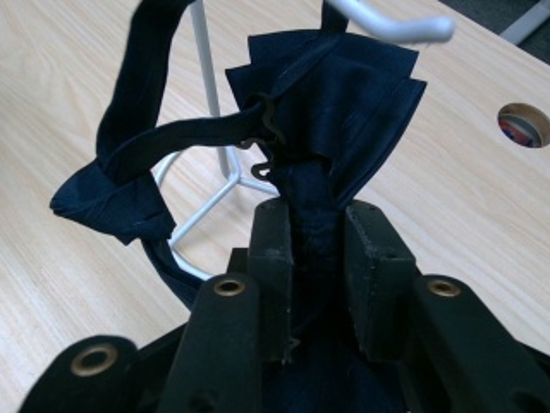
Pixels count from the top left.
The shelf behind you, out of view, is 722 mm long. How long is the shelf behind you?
722 mm
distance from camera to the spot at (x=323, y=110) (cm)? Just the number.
9.5
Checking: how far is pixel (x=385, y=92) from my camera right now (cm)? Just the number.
9.3
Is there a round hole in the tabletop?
Yes, there is.
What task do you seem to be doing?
Hanging up or taking down a bow tie
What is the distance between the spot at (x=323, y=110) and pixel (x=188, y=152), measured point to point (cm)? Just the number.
21.9
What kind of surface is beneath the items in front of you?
A light wood-grain tabletop
